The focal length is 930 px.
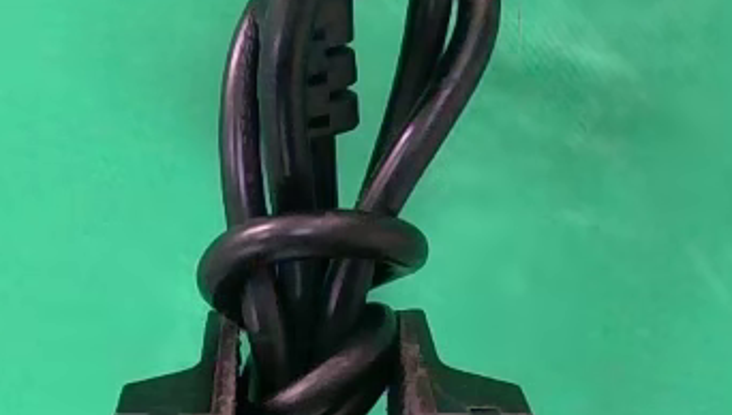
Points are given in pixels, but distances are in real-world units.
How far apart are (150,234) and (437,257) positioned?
79mm

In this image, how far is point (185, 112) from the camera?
249mm

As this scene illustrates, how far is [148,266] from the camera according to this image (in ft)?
0.84

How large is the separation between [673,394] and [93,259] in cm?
16.2

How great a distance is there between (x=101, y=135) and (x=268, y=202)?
117 mm

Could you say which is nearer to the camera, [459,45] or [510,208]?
[459,45]

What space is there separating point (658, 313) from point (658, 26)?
2.80 inches

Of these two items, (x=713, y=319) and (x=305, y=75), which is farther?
(x=713, y=319)

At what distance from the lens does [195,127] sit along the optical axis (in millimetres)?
249

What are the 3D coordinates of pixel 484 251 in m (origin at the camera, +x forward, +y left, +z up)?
(0.249, -0.030, -0.012)

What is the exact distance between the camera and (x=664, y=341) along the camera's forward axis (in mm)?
250

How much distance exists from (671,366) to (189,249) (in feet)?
0.43

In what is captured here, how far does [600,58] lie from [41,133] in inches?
5.75

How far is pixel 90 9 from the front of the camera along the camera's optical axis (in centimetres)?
24.6

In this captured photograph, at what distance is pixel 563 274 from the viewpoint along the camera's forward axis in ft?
0.82

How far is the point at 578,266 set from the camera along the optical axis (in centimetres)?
24.8

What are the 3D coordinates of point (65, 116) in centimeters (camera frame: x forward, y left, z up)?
(25.2, 8.2, 2.5)

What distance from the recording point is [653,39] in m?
0.24

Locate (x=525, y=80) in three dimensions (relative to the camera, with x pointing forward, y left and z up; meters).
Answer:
(0.240, -0.038, 0.030)

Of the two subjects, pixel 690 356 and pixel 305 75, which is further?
pixel 690 356

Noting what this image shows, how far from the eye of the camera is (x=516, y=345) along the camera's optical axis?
254 millimetres
